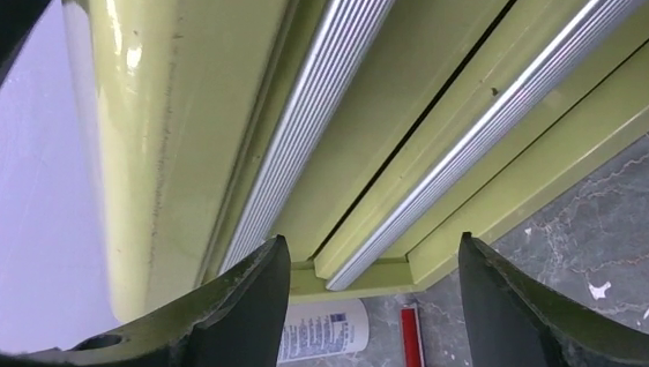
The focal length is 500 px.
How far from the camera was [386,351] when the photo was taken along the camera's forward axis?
14.51 inches

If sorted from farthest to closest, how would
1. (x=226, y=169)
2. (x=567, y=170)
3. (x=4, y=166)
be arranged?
(x=4, y=166), (x=567, y=170), (x=226, y=169)

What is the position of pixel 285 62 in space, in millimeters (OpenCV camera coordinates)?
(-8, -27, 112)

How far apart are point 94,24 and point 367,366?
356 mm

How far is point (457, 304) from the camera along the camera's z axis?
28.6 cm

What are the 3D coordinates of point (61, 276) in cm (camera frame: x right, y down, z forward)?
(-32.3, 11.6, 65.2)

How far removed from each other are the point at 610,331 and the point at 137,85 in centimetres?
10.0

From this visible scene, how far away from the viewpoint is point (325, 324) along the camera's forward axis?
38.5 cm

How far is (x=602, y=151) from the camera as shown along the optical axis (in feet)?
0.60

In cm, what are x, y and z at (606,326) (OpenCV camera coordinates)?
(4.7, 2.4, 7.7)

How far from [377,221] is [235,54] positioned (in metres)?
0.13

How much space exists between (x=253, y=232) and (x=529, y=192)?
0.395 feet

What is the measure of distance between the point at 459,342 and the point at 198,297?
0.727 ft

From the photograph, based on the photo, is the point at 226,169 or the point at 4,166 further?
the point at 4,166

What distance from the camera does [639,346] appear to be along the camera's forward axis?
0.06m

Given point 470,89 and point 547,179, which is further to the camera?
point 547,179

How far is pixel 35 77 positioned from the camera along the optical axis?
2.101ft

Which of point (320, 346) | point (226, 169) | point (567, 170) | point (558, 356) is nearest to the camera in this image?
point (558, 356)

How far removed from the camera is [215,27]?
96 millimetres

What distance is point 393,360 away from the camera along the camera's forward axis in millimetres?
358

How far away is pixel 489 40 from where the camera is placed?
14.0 centimetres

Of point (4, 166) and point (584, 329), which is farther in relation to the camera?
point (4, 166)

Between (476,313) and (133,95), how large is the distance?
0.306 feet
